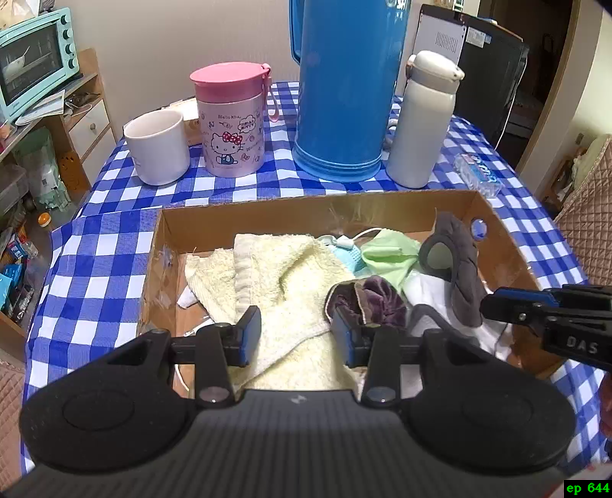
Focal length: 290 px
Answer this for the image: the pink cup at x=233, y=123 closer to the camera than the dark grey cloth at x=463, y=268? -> No
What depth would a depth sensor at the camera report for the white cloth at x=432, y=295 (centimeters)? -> 21.0cm
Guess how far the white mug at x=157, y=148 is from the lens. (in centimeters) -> 30.5cm
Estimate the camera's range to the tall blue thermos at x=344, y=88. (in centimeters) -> 28.7cm
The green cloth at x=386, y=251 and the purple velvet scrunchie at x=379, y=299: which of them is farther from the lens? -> The green cloth
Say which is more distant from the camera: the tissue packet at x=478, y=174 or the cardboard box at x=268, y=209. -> The tissue packet
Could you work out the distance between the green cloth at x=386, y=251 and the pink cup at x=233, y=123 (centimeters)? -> 22.6cm
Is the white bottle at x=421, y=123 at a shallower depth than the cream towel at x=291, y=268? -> No
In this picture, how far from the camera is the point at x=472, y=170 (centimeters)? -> 38.1cm
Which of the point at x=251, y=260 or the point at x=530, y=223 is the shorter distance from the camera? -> The point at x=251, y=260
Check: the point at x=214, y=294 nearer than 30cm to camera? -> Yes
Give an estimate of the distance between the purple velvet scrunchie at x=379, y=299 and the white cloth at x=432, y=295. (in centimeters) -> 6.4cm
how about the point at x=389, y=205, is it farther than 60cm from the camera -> No
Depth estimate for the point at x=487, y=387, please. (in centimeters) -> 5.3cm
